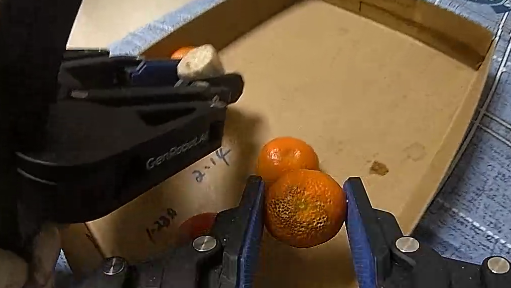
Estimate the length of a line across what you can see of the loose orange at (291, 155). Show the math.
Physical size ≈ 3.2 cm
Opposite edges: (254, 166), (313, 149)
Size in the image = √((313 - 254)² + (166 - 149)²) = 61 px
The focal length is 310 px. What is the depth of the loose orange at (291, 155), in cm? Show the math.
Depth = focal length × physical size / size in the image = 310 × 3.2 / 61 = 16.3 cm
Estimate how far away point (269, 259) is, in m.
0.144
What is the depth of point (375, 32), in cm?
26.7
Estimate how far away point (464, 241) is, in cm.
14.6
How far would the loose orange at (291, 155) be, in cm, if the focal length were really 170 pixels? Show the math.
Depth = focal length × physical size / size in the image = 170 × 3.2 / 61 = 8.9 cm
